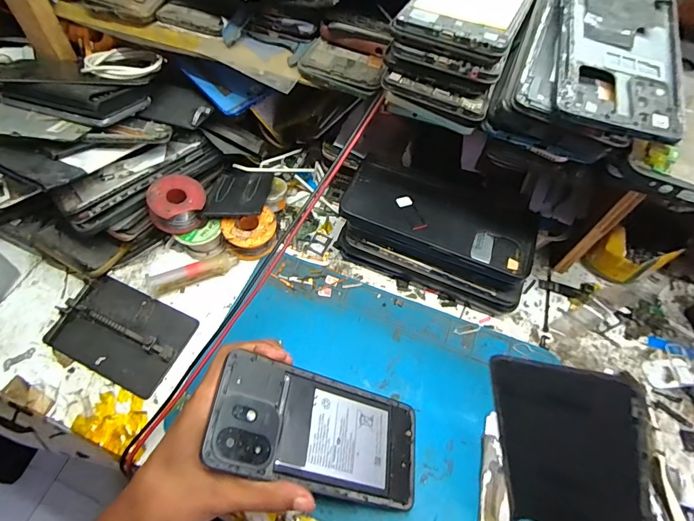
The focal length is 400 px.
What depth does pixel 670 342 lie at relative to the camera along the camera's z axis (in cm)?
39.7

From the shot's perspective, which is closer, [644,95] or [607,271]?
[644,95]

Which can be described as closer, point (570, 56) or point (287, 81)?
point (570, 56)

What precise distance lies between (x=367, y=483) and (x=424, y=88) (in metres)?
0.277

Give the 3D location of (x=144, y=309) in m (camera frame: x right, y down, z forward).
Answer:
(-0.193, 0.047, 0.366)

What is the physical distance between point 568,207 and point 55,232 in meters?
0.500

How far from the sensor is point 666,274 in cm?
43.9

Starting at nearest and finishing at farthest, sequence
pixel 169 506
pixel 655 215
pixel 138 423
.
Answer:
pixel 169 506
pixel 138 423
pixel 655 215

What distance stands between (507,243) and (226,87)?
12.03 inches

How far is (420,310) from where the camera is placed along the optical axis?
39.2cm

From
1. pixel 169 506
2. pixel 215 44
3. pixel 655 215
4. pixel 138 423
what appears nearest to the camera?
pixel 169 506

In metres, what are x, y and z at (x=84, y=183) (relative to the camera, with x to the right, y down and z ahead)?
(-0.257, -0.075, 0.370)

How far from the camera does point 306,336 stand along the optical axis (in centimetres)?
36.9

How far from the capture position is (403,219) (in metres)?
0.361

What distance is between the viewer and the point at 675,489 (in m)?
0.320

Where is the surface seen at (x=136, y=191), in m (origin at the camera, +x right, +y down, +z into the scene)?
(-0.210, -0.069, 0.383)

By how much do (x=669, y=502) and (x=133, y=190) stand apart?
20.04 inches

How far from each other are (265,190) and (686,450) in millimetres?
429

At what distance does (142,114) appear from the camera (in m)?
0.395

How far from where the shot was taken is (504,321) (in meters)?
0.396

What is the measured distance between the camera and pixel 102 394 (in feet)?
1.060

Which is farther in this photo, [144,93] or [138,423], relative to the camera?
[144,93]

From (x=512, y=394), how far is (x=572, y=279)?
23.3cm
